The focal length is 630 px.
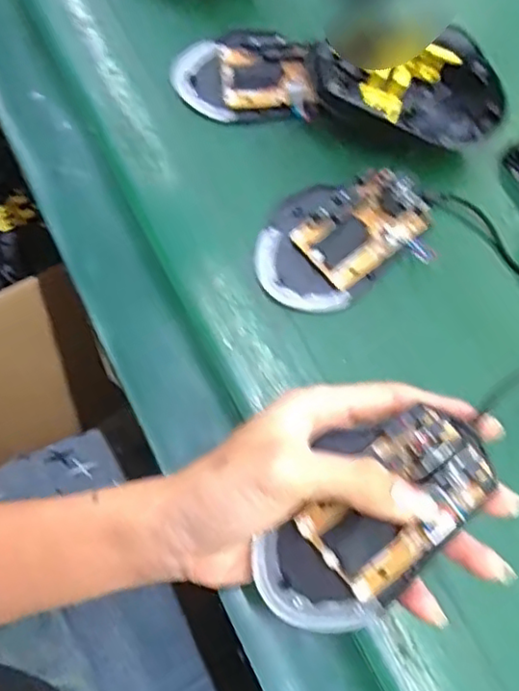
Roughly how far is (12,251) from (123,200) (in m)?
0.221

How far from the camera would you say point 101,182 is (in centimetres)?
38.2

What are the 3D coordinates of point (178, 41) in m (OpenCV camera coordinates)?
(-0.056, -0.209, 0.434)

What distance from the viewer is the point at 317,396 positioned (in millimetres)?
288

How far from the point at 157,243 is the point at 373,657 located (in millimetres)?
248

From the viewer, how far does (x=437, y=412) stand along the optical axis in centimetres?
28.1

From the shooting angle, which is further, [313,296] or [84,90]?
[84,90]

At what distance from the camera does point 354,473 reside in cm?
25.5

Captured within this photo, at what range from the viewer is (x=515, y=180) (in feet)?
1.312

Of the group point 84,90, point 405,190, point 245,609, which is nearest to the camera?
point 245,609

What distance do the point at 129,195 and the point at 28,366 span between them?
9.41 inches

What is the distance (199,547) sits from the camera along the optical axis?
0.274m

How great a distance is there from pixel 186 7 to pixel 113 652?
16.58 inches

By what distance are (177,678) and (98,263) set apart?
0.862ft

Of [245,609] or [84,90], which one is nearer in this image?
[245,609]

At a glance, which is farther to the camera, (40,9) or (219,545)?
(40,9)

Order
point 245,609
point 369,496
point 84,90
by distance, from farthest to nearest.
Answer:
point 84,90
point 245,609
point 369,496

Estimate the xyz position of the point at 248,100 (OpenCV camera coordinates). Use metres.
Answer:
(-0.007, -0.157, 0.404)

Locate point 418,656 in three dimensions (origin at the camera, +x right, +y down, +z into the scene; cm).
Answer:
(7.6, 15.0, 30.7)

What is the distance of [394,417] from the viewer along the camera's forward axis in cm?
28.4

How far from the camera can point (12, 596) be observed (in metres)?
0.291

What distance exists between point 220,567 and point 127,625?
0.137m

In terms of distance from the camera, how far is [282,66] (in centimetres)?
41.6
